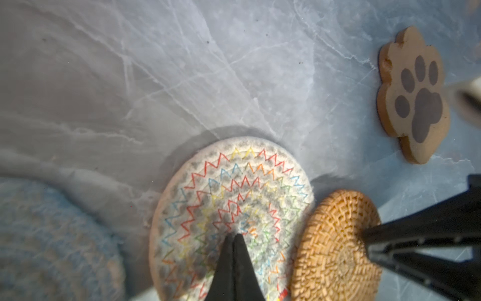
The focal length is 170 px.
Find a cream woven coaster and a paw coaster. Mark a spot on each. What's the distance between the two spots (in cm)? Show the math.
Cream woven coaster: at (234, 198), depth: about 9.7 cm
Paw coaster: at (413, 96), depth: about 16.7 cm
Offset across the image: about 19.4 cm
Depth offset = 16.7 - 9.7 = 7.0 cm
Distance = sqrt(offset across the image^2 + depth offset^2) = sqrt(19.4^2 + 7.0^2) = 20.6 cm
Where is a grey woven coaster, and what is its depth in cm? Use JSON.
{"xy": [52, 234], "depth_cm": 7.1}
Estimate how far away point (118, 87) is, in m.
0.085
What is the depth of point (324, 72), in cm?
13.4
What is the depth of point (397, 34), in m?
0.169
